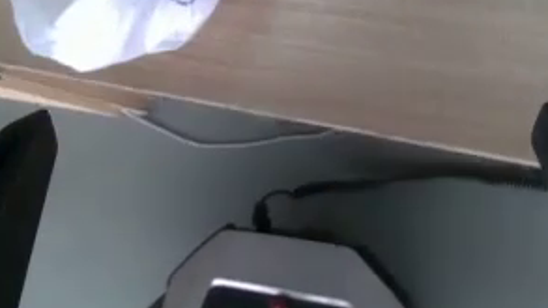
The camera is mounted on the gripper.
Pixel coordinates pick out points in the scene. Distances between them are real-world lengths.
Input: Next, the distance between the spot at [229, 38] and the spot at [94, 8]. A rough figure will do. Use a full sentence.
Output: The 3D distance between the spot at [229, 38] and the spot at [94, 8] comes to 5 in.
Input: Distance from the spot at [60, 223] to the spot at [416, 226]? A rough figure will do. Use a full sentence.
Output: The spot at [416, 226] and the spot at [60, 223] are 31 in apart.
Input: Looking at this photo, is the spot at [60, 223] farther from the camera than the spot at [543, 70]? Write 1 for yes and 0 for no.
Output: 1
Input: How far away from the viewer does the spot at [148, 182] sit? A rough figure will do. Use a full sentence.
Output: The photo places the spot at [148, 182] at a depth of 51 in.
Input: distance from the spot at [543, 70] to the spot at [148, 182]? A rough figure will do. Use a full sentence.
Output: Between the spot at [543, 70] and the spot at [148, 182], the distance is 39 in.
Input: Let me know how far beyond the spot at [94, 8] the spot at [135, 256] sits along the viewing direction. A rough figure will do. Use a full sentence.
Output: In this image, the spot at [135, 256] is behind the spot at [94, 8] by roughly 34 in.
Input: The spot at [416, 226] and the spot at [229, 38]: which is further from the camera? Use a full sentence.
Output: Between the spot at [416, 226] and the spot at [229, 38], the more distant from the lens is the spot at [416, 226].
